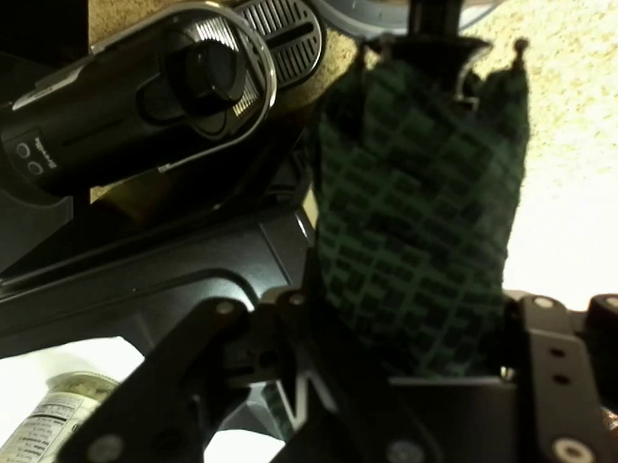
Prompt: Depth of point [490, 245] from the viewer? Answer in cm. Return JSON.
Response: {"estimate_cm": 11}

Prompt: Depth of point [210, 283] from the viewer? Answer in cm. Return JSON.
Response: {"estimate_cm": 32}

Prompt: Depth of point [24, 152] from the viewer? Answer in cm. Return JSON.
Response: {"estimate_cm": 37}

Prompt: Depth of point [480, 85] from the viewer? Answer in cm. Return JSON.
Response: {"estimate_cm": 11}

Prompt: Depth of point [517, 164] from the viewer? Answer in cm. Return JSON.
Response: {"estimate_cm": 11}

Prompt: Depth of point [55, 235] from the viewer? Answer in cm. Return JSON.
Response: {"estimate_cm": 51}

